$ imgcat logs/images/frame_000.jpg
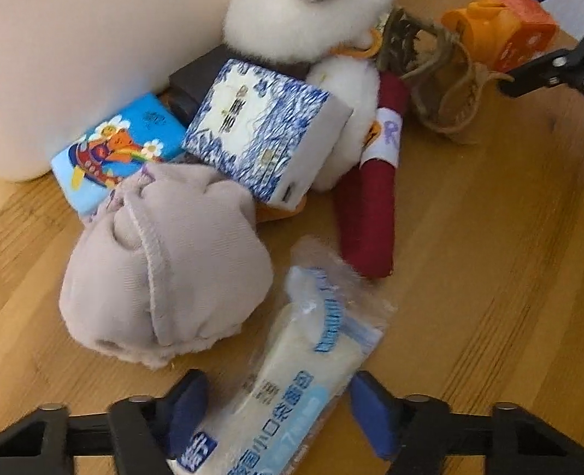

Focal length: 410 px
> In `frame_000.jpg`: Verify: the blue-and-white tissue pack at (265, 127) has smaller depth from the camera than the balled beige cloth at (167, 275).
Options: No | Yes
No
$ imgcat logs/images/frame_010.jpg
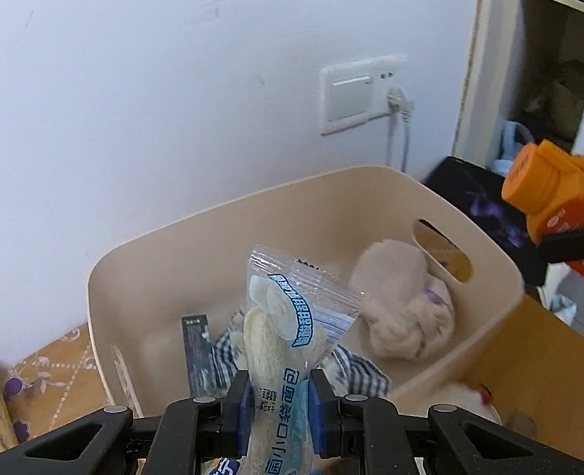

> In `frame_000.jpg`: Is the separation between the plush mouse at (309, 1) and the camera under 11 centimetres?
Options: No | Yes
No
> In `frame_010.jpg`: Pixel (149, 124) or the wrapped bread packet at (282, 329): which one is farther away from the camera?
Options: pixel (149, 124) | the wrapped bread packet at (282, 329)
pixel (149, 124)
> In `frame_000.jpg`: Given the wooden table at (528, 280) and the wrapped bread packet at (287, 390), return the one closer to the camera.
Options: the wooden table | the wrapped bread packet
the wrapped bread packet
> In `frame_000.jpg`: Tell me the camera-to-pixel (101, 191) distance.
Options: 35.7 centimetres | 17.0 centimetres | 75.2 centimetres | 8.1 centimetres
17.0 centimetres
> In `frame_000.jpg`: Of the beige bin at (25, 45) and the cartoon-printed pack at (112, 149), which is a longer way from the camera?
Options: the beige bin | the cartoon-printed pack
the cartoon-printed pack
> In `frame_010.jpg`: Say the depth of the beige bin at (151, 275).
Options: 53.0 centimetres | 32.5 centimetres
32.5 centimetres
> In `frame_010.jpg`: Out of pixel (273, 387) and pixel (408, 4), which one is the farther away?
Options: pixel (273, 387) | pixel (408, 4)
pixel (408, 4)
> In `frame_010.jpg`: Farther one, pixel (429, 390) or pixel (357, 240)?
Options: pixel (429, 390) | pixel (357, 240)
pixel (357, 240)
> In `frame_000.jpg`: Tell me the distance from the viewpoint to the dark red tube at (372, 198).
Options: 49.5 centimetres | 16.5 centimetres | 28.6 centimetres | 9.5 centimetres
16.5 centimetres
